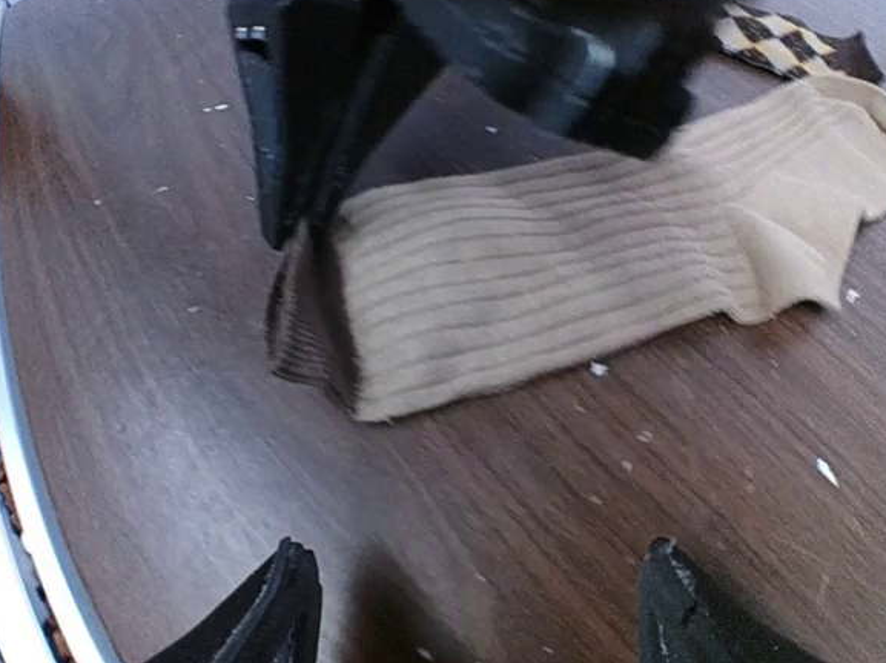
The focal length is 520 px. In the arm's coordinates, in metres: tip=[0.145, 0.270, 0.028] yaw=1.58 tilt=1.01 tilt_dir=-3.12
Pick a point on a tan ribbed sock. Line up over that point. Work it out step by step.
Tan ribbed sock: pixel (485, 281)
Where the gripper would land: (479, 577)
Gap right in the image ≈ 0.004 m
Gap up in the image ≈ 0.079 m
Image right, in the arm's axes = (cos(yaw), sin(yaw)) = (cos(1.58), sin(1.58)) = (-0.009, 1.000)
Image up, in the arm's axes = (-sin(yaw), cos(yaw)) = (-1.000, -0.009)
Move = gap right × image right + gap up × image up = 0.004 × (-0.009, 1.000) + 0.079 × (-1.000, -0.009) = (-0.079, 0.003) m
Target = tip + move = (0.145, 0.270) + (-0.079, 0.003) = (0.066, 0.273) m
Length of the move = √((-0.079)² + 0.003²) = 0.079 m
Lined up before moving (within 0.02 m)? 0.079 ≥ 0.02, so no
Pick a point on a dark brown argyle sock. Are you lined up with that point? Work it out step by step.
Dark brown argyle sock: pixel (770, 42)
Where the gripper would land: (479, 577)
Gap right in the image ≈ 0.166 m
Gap up in the image ≈ 0.237 m
Image right, in the arm's axes = (cos(yaw), sin(yaw)) = (cos(1.58), sin(1.58)) = (-0.009, 1.000)
Image up, in the arm's axes = (-sin(yaw), cos(yaw)) = (-1.000, -0.009)
Move = gap right × image right + gap up × image up = 0.166 × (-0.009, 1.000) + 0.237 × (-1.000, -0.009) = (-0.238, 0.164) m
Target = tip + move = (0.145, 0.270) + (-0.238, 0.164) = (-0.093, 0.434) m
Length of the move = √((-0.238)² + 0.164²) = 0.289 m
Lined up (within 0.02 m)? 0.289 ≥ 0.02, so no
